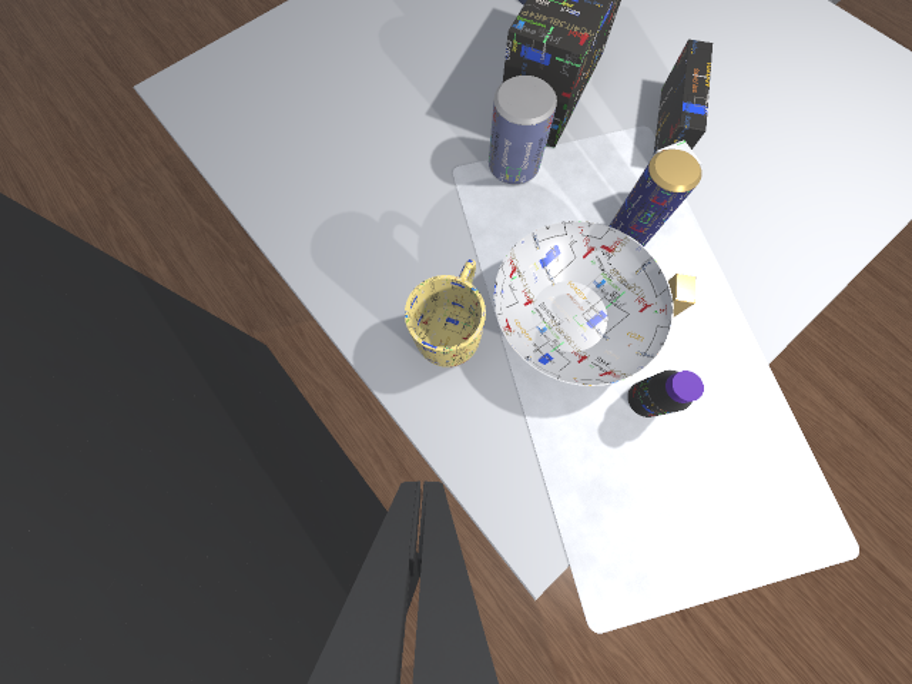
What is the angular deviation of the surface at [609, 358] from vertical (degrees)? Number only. 47
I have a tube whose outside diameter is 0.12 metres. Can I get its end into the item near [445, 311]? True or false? False.
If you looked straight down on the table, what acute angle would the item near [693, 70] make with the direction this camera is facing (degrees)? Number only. 17
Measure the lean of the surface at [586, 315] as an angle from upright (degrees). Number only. 90
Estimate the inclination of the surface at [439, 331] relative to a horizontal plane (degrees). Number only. 0
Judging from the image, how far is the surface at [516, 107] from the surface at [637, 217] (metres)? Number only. 0.19
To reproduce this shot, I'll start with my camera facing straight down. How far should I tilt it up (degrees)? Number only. 17
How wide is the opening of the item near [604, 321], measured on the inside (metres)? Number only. 0.19
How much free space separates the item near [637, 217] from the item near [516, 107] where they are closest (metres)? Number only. 0.12
